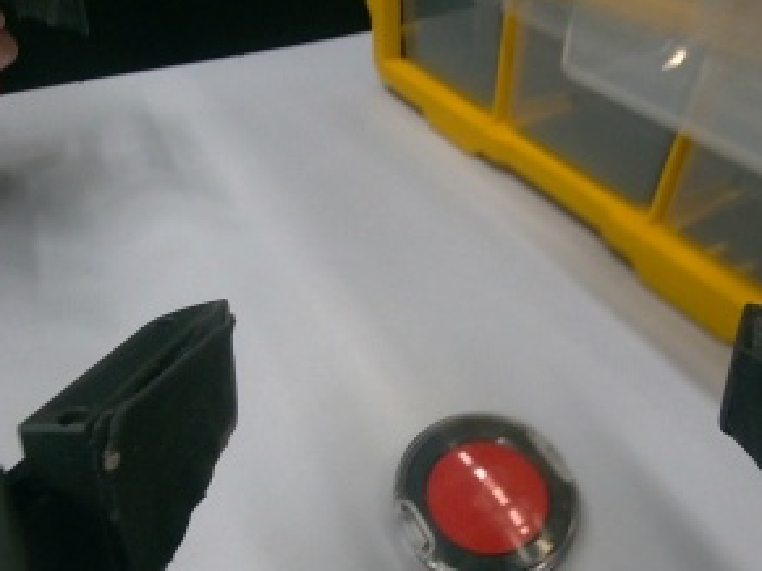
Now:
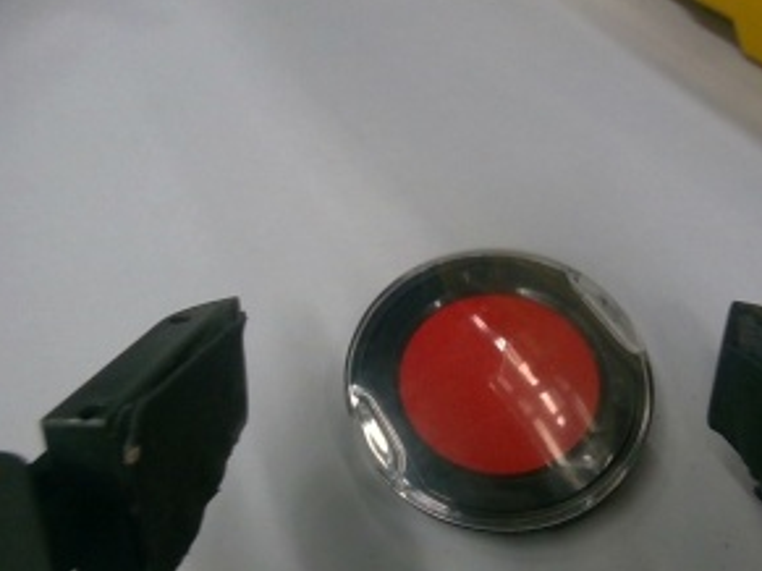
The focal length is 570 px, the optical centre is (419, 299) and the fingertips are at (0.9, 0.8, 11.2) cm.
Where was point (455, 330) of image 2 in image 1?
[460, 464]
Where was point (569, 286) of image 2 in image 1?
[528, 439]
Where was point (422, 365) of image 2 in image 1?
[442, 485]
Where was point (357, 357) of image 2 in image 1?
[402, 480]
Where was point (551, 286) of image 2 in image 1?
[517, 437]
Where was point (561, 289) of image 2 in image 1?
[523, 440]
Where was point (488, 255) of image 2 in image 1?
[479, 416]
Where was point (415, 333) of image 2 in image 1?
[436, 465]
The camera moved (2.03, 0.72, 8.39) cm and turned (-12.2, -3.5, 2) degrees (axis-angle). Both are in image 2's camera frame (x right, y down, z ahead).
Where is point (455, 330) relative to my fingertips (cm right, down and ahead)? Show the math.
Match in image 1: (460, 464)
Lens distortion: small
Without the rotation = (460, 464) rotated by (12.2, 3.5, -2) degrees = (497, 337)
Parallax in x = 497 − 455 = 42 px
Pixels from centre = 497 − 419 = 78 px
Depth = (focal length × move right − pixels from centre × move ahead) / parallax = (570 × 2.03 − 78 × 8.39) / 42 = (1157.1 − 654.42) / 42 = 502.68 / 42 = 12.0 cm
Right of the camera = (x − centre x) × depth / focal length = (455 − 419) × 12.0 / 570 = 0.8 cm
Down from the camera = (y − centre y) × depth / focal length = (330 − 299) × 12.0 / 570 = 0.7 cm
Offset = (right, down, depth) − fingertips = (0.8, 0.7, 12.0) − (0.9, 0.8, 11.2) = (-0.1, -0.1, 0.8) cm
Between the fingers? maybe
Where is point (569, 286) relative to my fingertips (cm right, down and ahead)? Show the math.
Match in image 1: (528, 439)
Lens distortion: small
Without the rotation = (528, 439) rotated by (12.2, 3.5, -2) degrees = (564, 312)
Parallax in y = 312 − 286 = 26 px
Pixels from centre = 312 − 299 = 13 px
Depth = (focal length × move down − pixels from centre × move ahead) / parallax = (570 × 0.72 − 13 × 8.39) / 26 = (410.4 − 109.07) / 26 = 301.33 / 26 = 11.6 cm
Right of the camera = (x − centre x) × depth / focal length = (569 − 419) × 11.6 / 570 = 3.1 cm
Down from the camera = (y − centre y) × depth / focal length = (286 − 299) × 11.6 / 570 = -0.3 cm
Offset = (right, down, depth) − fingertips = (3.1, -0.3, 11.6) − (0.9, 0.8, 11.2) = (2.2, -1.1, 0.4) cm
Between the fingers? maybe
